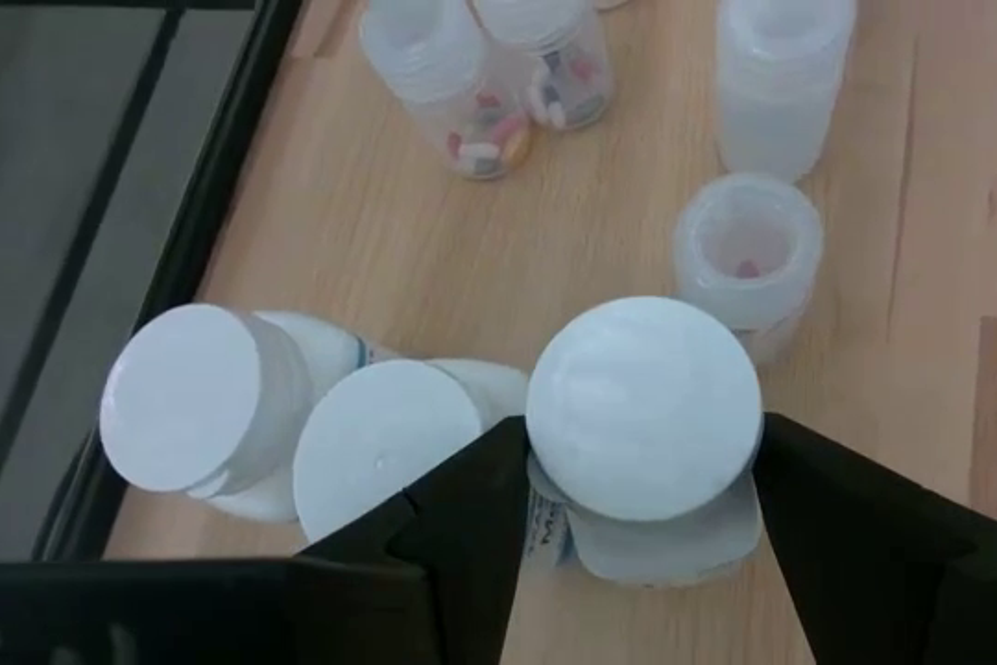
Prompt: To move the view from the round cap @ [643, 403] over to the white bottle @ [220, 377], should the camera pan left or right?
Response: left

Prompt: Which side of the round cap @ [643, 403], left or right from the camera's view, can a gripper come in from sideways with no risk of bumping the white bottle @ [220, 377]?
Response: right

